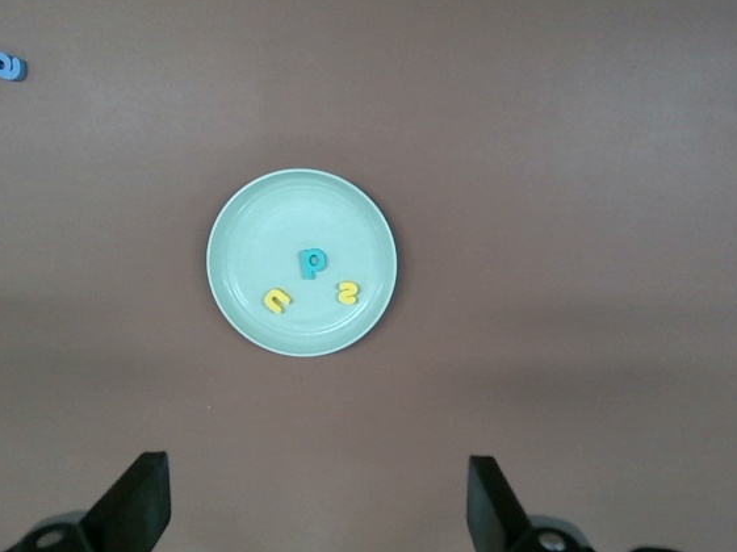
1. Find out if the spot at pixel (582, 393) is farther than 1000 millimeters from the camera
No
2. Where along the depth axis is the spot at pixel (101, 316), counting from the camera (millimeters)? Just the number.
565
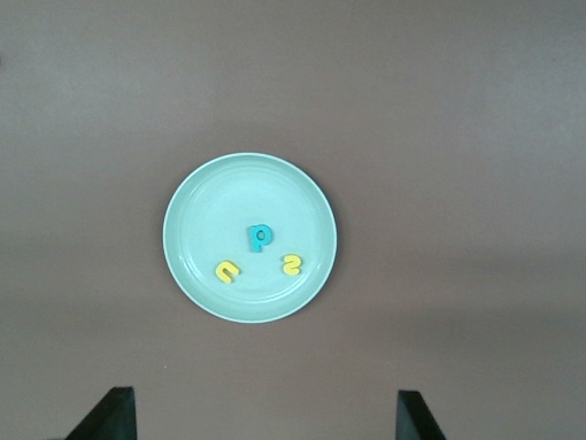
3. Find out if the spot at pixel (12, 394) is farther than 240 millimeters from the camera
Yes
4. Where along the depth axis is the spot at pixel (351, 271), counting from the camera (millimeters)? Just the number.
535
